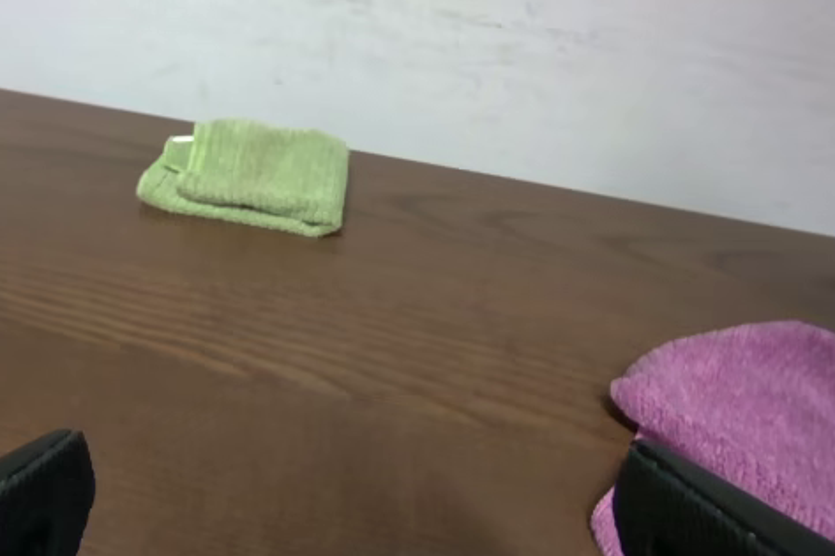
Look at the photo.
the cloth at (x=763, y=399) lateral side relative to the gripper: Right.
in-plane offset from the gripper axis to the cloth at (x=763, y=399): Right 25.7 cm, then down 16.1 cm.
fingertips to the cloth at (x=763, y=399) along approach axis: 21.0 cm.
